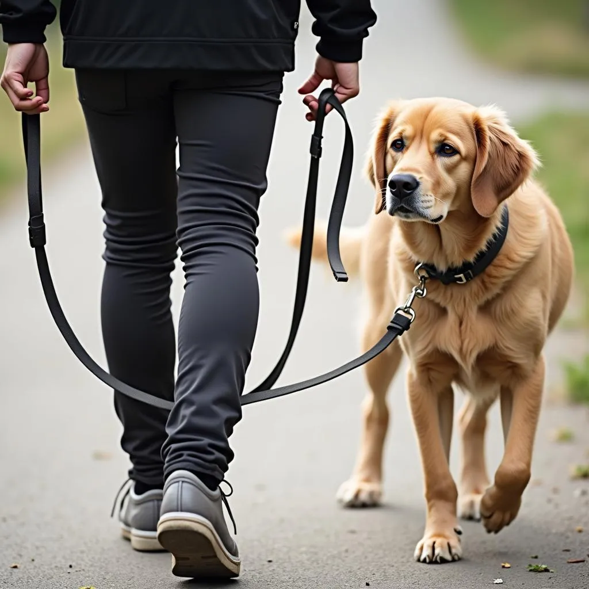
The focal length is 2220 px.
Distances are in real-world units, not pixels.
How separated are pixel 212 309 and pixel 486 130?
1.51 meters

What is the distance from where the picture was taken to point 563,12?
60.2m

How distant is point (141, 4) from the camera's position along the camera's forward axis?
16.5 ft

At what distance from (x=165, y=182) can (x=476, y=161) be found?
102 centimetres

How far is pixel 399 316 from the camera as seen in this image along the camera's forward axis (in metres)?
5.95

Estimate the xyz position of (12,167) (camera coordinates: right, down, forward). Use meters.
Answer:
(-3.37, -1.53, 26.55)

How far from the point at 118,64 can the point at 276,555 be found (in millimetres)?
1502

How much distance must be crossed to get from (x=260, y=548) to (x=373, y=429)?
1624 millimetres

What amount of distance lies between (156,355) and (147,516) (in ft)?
1.46

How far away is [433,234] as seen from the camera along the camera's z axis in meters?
6.30

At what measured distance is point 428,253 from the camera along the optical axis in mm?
6289

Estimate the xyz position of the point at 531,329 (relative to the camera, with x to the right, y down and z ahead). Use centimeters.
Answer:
(65, 10, 611)

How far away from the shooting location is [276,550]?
6.00 m

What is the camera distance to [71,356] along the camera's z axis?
1208 centimetres

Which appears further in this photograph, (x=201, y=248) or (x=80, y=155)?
(x=80, y=155)

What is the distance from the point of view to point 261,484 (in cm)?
779

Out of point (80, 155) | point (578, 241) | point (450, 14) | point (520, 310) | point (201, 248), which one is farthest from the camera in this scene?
point (450, 14)

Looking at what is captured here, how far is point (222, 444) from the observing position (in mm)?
4824

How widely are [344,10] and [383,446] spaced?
247 centimetres

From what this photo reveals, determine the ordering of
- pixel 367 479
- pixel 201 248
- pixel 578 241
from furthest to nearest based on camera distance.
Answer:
pixel 578 241, pixel 367 479, pixel 201 248

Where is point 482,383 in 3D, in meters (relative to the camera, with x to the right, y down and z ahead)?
(0.55, 0.26, 6.44)

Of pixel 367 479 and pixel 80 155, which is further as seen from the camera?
pixel 80 155
